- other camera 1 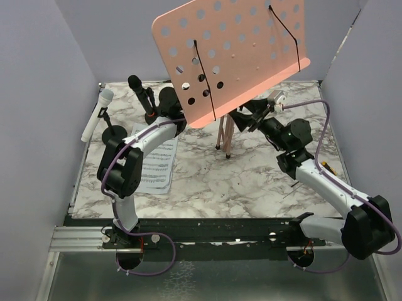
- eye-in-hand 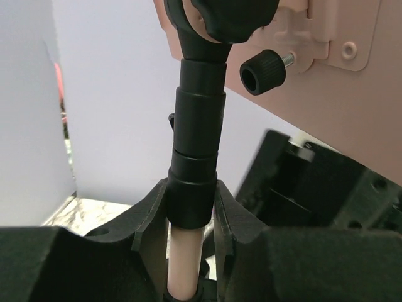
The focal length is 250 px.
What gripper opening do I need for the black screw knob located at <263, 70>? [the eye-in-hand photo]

~1.9 cm.

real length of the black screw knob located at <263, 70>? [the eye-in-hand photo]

~2.8 cm.

